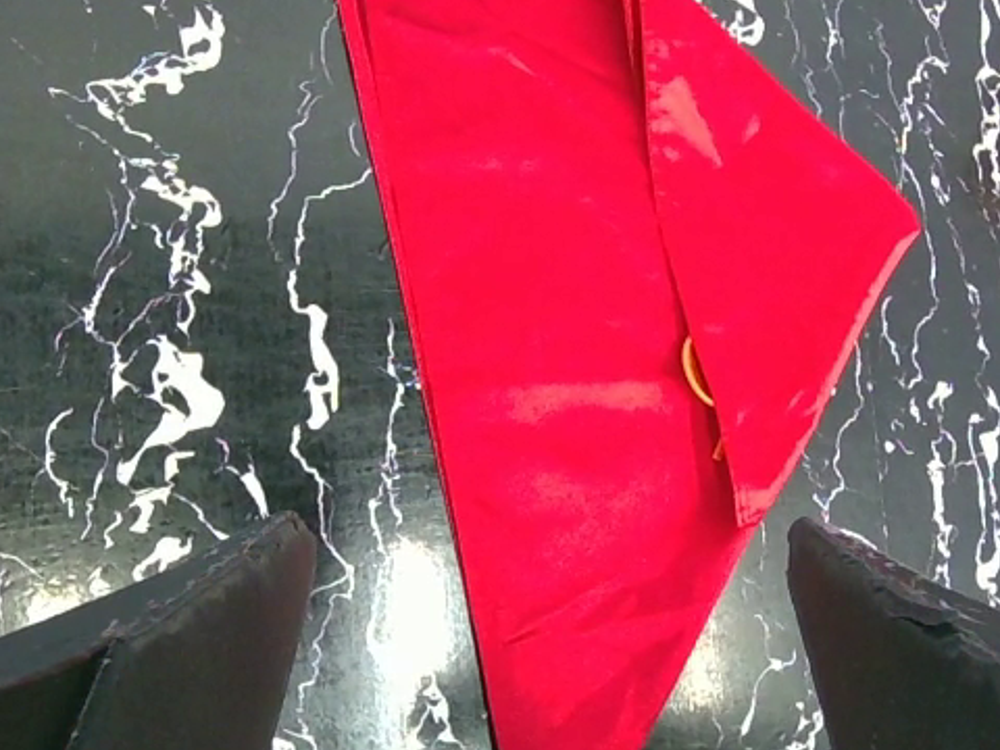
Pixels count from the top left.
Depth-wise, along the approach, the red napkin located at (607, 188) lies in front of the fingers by 27.1 centimetres.
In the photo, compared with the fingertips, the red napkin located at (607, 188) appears higher.
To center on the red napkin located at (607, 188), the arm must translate right.
